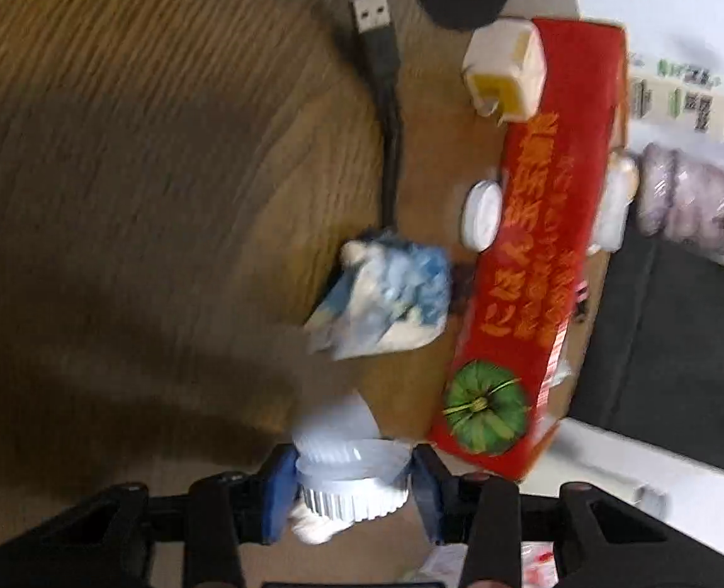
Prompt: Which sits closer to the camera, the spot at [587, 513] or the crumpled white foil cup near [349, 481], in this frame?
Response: The closer one is the spot at [587, 513].

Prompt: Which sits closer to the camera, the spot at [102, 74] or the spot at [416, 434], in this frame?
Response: The closer one is the spot at [102, 74].

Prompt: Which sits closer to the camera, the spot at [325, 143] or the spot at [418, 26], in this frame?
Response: The closer one is the spot at [325, 143].

